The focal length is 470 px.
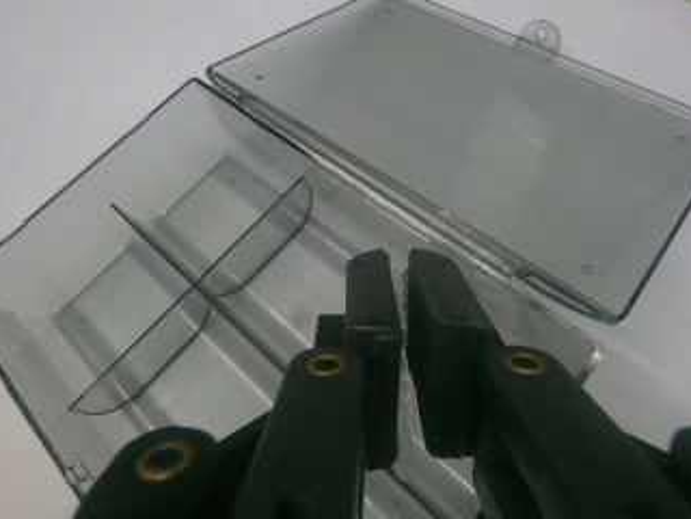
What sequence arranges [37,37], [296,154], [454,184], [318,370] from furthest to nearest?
[37,37] > [454,184] > [296,154] > [318,370]

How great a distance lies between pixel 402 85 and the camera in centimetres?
23.3

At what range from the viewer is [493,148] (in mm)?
207

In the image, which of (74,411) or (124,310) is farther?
(124,310)

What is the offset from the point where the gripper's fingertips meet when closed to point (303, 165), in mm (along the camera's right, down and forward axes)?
(-25, -42, 68)

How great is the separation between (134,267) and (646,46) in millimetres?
258

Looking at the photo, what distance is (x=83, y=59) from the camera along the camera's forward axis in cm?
29.0

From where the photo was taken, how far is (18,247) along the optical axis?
17.7 centimetres

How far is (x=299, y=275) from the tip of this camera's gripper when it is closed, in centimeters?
8.7

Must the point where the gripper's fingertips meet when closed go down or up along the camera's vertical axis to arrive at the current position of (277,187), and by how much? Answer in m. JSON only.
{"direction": "up", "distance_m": 0.040}

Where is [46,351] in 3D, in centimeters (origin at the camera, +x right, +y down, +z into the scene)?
(-12.2, 3.7, 19.1)

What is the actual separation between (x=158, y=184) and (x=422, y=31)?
155mm

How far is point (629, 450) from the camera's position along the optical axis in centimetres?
5.2

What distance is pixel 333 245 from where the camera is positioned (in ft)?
0.65

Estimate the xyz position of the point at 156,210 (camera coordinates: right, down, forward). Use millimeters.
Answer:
(-87, -22, 216)

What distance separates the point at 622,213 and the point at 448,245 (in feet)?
0.29

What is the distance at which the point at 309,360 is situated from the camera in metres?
0.07

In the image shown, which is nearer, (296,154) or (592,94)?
(296,154)

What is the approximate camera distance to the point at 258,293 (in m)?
0.19

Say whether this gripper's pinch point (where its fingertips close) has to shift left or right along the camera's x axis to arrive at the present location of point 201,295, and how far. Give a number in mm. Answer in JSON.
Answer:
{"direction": "left", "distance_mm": 64}

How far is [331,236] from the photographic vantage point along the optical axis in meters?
0.20

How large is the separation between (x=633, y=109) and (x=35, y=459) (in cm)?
28.6

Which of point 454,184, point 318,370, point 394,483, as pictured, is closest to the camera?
point 318,370

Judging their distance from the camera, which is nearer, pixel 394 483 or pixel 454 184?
pixel 394 483

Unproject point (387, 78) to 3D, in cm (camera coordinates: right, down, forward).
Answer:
(2.1, -9.1, 23.7)

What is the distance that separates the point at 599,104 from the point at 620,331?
10.4cm

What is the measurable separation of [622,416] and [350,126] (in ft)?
0.54
